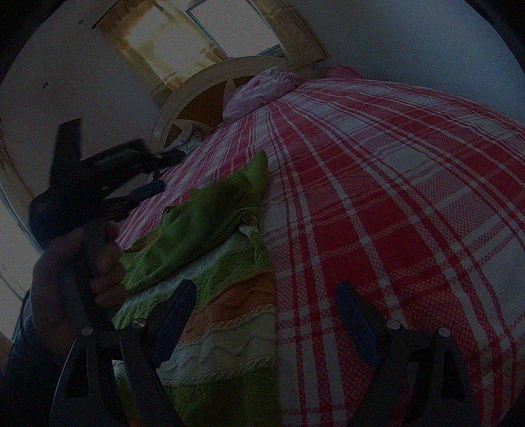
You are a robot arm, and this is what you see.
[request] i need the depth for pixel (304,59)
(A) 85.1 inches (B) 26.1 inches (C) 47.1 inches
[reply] C
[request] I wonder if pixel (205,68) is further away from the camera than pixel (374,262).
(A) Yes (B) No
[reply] A
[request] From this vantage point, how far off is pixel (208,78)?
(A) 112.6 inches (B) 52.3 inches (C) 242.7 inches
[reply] B
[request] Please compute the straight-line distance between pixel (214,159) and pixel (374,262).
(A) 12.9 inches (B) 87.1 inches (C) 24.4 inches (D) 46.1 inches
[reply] C
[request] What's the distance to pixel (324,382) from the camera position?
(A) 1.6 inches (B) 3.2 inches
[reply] B
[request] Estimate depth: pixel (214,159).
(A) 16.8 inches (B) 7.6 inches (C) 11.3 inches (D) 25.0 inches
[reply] D
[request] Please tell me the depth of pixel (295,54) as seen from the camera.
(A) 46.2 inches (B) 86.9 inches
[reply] A
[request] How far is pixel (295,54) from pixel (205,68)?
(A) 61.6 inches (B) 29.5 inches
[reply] B
